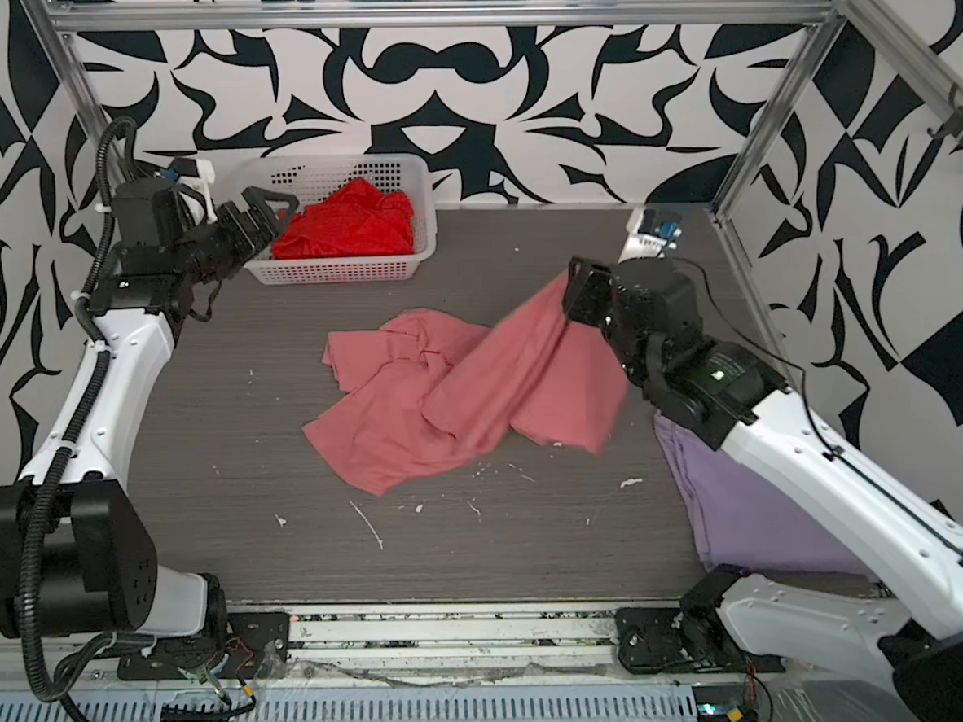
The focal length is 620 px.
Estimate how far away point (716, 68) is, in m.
1.052
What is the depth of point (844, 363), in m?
0.948
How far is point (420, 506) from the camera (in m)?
0.862
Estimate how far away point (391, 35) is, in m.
1.009
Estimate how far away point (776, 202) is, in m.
1.115
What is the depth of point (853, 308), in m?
0.924
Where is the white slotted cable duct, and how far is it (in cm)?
(560, 703), 71.5 cm
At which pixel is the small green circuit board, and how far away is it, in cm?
(725, 711), 71.6 cm
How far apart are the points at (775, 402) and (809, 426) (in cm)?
2.8
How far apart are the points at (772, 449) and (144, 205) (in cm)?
59.1
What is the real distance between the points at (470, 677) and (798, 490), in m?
0.460
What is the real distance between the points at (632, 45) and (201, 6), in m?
0.692
